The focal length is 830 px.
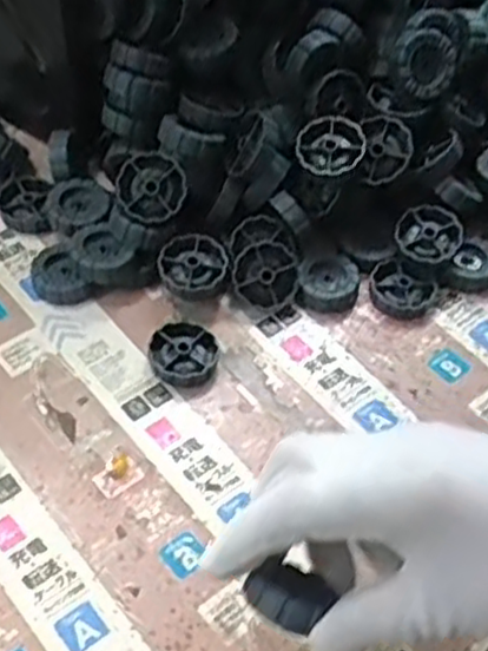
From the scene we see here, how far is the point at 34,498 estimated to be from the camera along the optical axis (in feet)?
1.36

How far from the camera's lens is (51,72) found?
1.716ft

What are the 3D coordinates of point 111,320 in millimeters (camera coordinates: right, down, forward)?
(-78, -3, 487)

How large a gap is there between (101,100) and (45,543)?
27.0 centimetres

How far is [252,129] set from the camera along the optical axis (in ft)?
1.63

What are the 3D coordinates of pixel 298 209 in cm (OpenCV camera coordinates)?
(3.2, -6.7, 49.2)

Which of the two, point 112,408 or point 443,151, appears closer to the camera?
point 112,408

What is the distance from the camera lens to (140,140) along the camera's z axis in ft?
1.68

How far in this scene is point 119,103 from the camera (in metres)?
0.51

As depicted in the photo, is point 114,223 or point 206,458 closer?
point 206,458

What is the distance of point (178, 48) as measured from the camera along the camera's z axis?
1.664 feet

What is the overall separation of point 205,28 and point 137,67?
0.178 feet

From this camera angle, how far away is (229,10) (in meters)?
0.51

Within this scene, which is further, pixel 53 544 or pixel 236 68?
pixel 236 68

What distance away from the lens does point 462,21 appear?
1.666 feet

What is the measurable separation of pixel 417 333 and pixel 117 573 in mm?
221

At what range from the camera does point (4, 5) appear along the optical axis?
51.8 cm

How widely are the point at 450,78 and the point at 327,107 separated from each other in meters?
0.07

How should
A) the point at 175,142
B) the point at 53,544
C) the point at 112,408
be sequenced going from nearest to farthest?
the point at 53,544, the point at 112,408, the point at 175,142

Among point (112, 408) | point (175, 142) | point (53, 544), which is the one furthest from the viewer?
point (175, 142)

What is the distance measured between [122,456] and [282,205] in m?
0.18

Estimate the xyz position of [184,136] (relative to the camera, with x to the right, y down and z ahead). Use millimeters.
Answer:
(-34, -108, 490)

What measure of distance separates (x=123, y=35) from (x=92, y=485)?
0.851 ft
